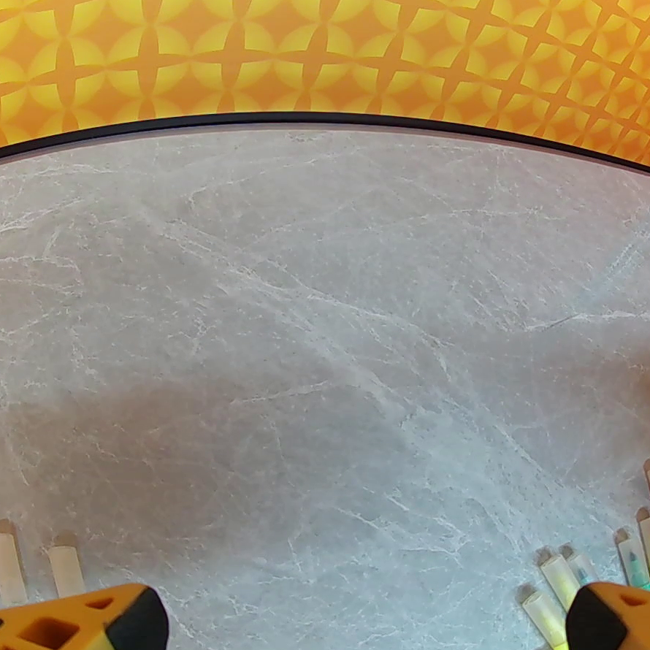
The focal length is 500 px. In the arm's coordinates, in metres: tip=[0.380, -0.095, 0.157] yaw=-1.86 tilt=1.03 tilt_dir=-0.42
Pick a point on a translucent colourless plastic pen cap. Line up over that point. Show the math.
Translucent colourless plastic pen cap: at (547, 616)
Spot straight below the gripper: (266, 615)
Error right in the image ~ 0.156 m
Error up in the image ~ -0.010 m
Image right, in the arm's axes = (cos(yaw), sin(yaw)) = (cos(-1.86), sin(-1.86)) = (-0.285, -0.958)
Image up, in the arm's axes = (-sin(yaw), cos(yaw)) = (0.958, -0.285)
Move = error right * image right + error up * image up = 0.156 * (-0.285, -0.958) + (-0.010) * (0.958, -0.285) = (-0.054, -0.147) m
Goal = tip + move = (0.380, -0.095) + (-0.054, -0.147) = (0.326, -0.242) m
Distance to move = sqrt((-0.054)**2 + (-0.147)**2) = 0.157 m
Lined up before the move (within 0.02 m)? 0.157 >= 0.02, so no
